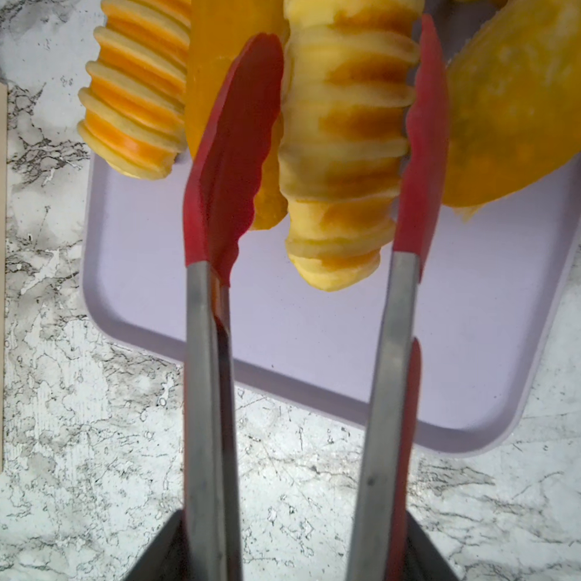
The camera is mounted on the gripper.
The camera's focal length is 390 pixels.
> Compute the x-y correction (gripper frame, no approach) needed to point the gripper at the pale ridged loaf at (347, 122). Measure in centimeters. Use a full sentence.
Aligning the claw with the pale ridged loaf at (347, 122) in the gripper's own frame takes 1.8 cm to the right and 8.1 cm up.
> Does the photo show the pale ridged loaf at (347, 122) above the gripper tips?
Yes.
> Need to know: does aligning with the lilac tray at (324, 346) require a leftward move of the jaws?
no
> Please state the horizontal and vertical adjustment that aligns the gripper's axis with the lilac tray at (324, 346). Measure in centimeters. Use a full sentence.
To center the lilac tray at (324, 346) on the tool axis, the gripper moves 1.6 cm to the right and 3.1 cm down.
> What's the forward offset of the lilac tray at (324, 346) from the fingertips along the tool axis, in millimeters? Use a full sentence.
The axial distance from the jaws to the lilac tray at (324, 346) is 134 mm.
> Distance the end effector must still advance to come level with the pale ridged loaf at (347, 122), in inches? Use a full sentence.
Projected onto the approach axis, the distance from the fingertips to the pale ridged loaf at (347, 122) comes to 3.8 in.
